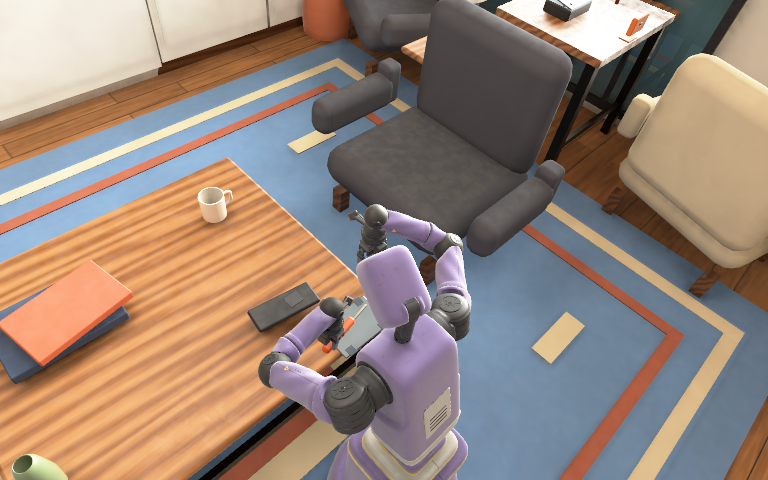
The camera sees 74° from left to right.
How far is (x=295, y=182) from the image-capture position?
273.0 cm

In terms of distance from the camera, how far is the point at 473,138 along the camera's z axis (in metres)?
2.402

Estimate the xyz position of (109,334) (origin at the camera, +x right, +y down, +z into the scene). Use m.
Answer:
(-0.841, 0.289, 1.575)

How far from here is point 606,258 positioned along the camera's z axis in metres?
2.599

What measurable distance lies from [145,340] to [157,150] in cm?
152.9

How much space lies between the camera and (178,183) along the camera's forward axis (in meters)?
2.013

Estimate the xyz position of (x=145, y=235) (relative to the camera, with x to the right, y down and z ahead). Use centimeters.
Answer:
(-85.0, -1.6, 183.3)

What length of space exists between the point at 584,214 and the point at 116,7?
2.775 m

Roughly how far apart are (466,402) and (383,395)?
1.073 metres

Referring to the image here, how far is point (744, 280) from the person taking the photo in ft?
8.593

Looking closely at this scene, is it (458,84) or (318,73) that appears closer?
(458,84)

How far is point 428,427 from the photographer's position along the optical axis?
3.792 feet

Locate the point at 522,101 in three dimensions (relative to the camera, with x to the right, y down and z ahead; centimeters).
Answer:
(56.7, -56.7, 210.3)

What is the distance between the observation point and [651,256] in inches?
104.15

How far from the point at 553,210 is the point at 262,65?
2.109m

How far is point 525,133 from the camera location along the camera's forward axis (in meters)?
2.184

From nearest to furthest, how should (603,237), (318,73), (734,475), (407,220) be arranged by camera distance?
(407,220), (734,475), (603,237), (318,73)

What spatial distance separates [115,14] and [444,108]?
1.886 m

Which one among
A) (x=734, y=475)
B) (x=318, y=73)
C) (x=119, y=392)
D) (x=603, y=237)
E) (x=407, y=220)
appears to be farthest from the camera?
(x=318, y=73)

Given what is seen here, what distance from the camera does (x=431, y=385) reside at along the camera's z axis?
108.8cm

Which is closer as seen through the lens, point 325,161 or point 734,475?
point 734,475

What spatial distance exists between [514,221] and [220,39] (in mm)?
2428

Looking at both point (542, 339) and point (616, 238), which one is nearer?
point (542, 339)
